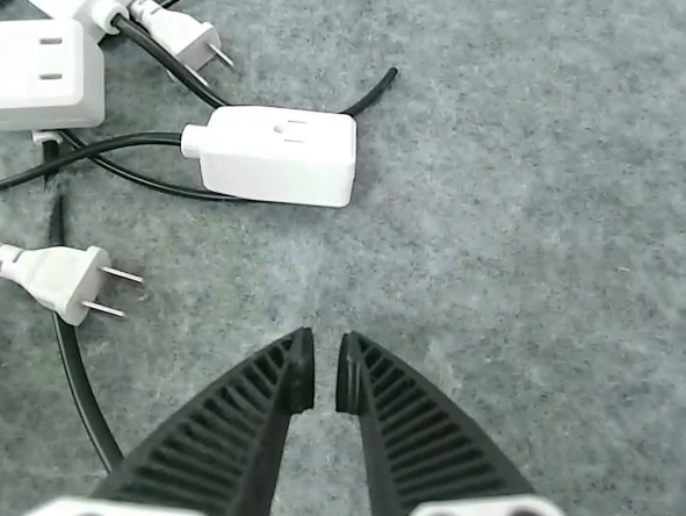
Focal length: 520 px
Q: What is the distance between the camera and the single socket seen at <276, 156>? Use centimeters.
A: Its depth is about 16.8 centimeters.
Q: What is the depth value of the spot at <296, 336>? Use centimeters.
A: I'd estimate 12.5 centimeters.
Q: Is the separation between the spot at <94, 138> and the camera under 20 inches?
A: yes
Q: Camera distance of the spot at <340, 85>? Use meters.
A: 0.209 meters, roughly.
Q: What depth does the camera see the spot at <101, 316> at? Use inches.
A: Depth: 6.8 inches.
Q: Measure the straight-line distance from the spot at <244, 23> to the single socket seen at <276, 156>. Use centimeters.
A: Somewhere around 8.5 centimeters.
